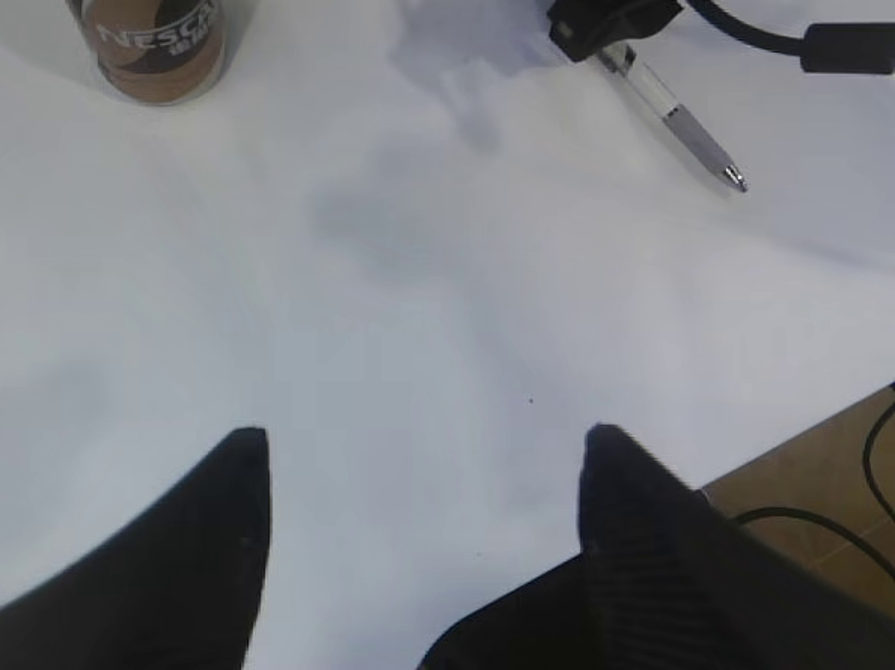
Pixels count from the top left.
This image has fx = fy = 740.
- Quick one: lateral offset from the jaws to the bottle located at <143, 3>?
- 9.9 cm left.
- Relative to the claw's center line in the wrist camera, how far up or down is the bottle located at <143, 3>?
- 7.1 cm up.
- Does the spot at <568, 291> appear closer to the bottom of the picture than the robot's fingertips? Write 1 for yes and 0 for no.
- 0.
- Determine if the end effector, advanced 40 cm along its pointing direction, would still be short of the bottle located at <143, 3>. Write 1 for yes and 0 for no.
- 0
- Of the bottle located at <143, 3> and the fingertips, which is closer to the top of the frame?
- The bottle located at <143, 3>.
